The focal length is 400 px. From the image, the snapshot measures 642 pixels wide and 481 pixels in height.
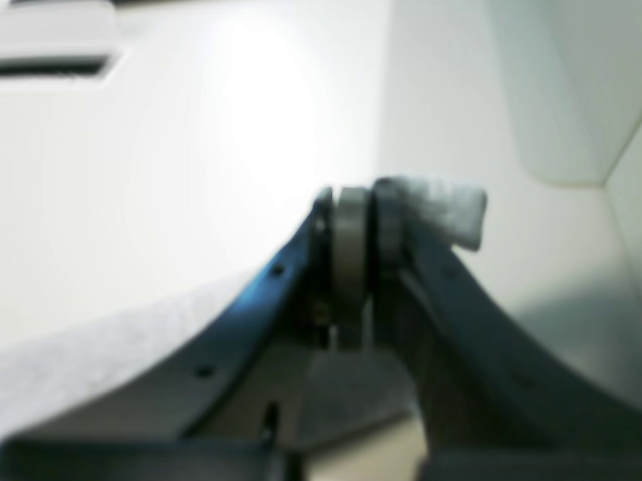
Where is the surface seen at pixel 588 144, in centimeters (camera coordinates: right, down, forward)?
(22.7, -8.2, 31.4)

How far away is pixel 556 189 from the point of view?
294mm

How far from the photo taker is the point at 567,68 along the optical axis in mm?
363

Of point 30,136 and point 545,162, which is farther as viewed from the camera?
point 30,136

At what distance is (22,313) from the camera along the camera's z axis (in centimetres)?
31.5

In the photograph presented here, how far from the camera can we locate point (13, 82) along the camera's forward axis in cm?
52.5

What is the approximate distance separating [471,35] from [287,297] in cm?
46.8

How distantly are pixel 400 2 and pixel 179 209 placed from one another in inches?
15.37

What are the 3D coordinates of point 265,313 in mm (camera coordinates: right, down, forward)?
(-10, 13, 73)

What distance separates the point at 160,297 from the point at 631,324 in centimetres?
31.6

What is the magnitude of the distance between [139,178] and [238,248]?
13.8 centimetres

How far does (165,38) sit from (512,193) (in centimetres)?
48.1

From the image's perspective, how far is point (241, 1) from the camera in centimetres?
56.8

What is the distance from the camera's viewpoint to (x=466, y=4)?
0.476 metres

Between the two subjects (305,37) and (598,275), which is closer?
(598,275)

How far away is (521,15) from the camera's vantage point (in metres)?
0.443

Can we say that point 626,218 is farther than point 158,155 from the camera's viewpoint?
No

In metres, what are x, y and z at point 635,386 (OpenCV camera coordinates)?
(0.178, 0.083, 0.207)

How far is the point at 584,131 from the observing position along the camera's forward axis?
32.3 cm

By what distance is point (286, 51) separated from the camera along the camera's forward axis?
0.473m

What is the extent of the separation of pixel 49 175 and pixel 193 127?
0.461 ft

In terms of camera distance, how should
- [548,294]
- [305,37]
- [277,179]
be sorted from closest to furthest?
[548,294], [277,179], [305,37]

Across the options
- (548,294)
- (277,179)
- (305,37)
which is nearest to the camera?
(548,294)
